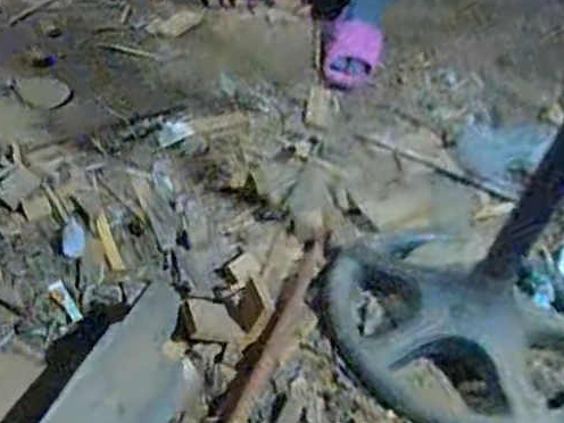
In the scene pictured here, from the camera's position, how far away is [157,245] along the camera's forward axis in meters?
1.089

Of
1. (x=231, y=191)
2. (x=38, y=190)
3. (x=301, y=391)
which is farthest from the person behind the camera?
(x=231, y=191)

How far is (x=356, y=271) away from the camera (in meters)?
1.117

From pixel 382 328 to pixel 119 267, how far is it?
40.4 centimetres

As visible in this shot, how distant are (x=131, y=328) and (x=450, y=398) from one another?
1.472 ft

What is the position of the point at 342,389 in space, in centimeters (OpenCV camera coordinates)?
(7.8, 24.4, 94.0)

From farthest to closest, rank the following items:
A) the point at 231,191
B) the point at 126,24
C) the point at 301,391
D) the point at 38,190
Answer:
the point at 126,24 → the point at 231,191 → the point at 38,190 → the point at 301,391

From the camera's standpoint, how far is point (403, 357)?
0.984 metres

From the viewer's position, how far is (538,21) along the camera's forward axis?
176.5 centimetres

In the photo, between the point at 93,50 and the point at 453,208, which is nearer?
the point at 453,208

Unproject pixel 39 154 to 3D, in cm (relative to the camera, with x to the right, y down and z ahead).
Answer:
(-43.3, -10.7, 114.7)

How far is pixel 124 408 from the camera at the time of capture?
2.445 ft

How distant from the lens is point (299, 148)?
1.309 meters

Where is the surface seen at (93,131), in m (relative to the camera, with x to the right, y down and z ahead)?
(-0.352, -0.153, 1.226)

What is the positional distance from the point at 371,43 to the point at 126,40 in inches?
20.43

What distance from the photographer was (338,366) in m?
0.972

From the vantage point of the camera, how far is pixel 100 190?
1142 millimetres

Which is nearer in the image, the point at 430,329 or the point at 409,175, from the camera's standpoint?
the point at 430,329

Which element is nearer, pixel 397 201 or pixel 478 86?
pixel 397 201

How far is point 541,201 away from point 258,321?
0.581 m

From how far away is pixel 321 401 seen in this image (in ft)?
2.998

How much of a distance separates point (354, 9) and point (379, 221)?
0.549 m

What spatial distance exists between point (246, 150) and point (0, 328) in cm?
57.8
